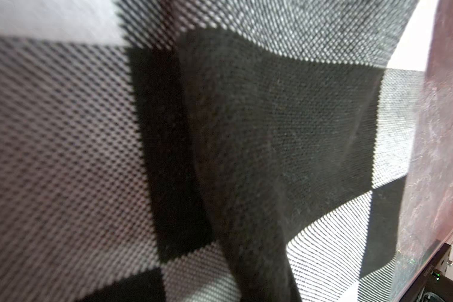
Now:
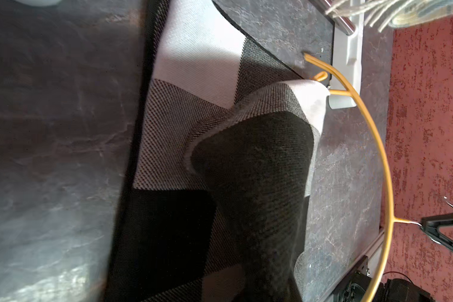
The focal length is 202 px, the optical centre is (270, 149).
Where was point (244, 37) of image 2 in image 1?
out of view
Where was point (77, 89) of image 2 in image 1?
out of view
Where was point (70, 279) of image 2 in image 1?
out of view
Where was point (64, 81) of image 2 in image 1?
out of view
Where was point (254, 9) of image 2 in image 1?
out of view
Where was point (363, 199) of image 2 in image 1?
[452, 168]
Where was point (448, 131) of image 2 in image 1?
out of view
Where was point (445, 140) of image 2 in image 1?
out of view
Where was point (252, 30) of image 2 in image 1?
out of view
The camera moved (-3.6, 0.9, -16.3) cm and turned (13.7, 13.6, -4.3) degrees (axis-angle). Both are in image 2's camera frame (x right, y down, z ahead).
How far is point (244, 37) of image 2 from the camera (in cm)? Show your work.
Match in image 1: out of view, so can't triangulate
Depth by eye ≈ 21.1 cm
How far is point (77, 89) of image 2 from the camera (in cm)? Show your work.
Match in image 1: out of view, so can't triangulate
Depth by eye ≈ 12.4 cm
